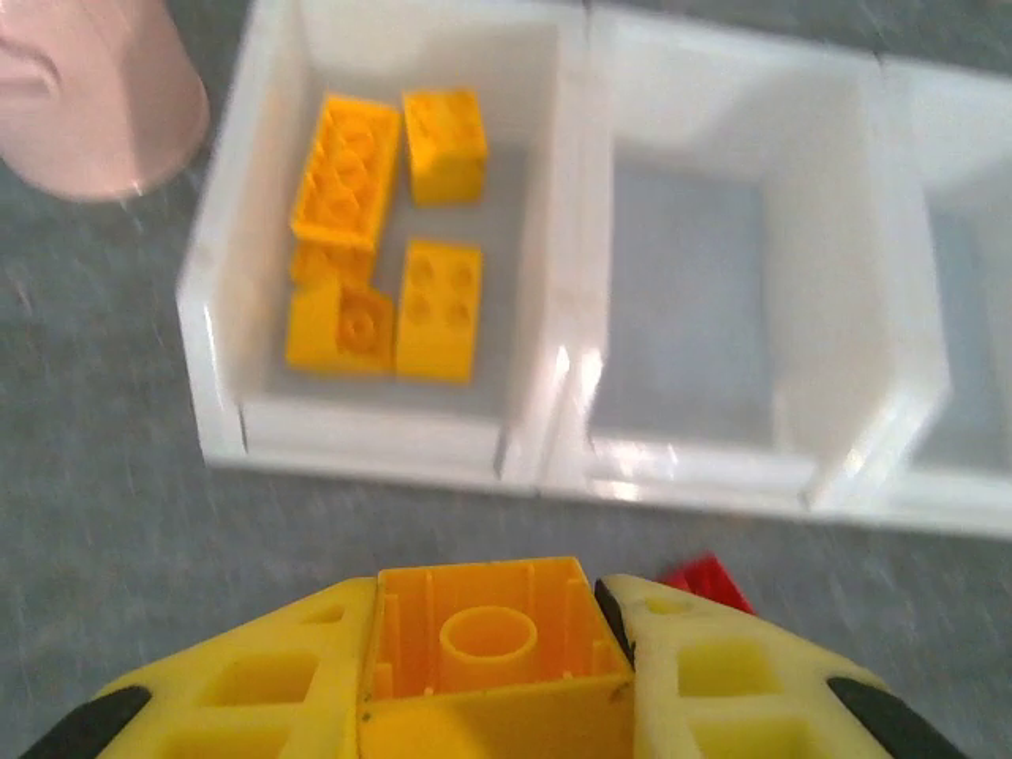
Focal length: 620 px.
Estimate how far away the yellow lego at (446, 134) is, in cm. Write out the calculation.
Physical size ≈ 4.5 cm
Opposite edges: (442, 90), (453, 201)
Size in pixels = sqrt((453 - 442)^2 + (201 - 90)^2) = 112 px
Distance = focal length * physical size / size in pixels = 620 * 4.5 / 112 = 24.9 cm
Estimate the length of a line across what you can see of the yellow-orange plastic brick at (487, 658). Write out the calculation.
Physical size ≈ 2.8 cm
Opposite edges: (367, 658), (625, 658)
Size in pixels = 625 - 367 = 258 px
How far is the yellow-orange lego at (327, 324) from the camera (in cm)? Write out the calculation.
Physical size ≈ 4.0 cm
Opposite edges: (290, 323), (393, 327)
Size in pixels = sqrt((393 - 290)^2 + (327 - 323)^2) = 103 px
Distance = focal length * physical size / size in pixels = 620 * 4.0 / 103 = 24.1 cm
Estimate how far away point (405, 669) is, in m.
0.08
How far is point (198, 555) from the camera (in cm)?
23.7
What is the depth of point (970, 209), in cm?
31.8
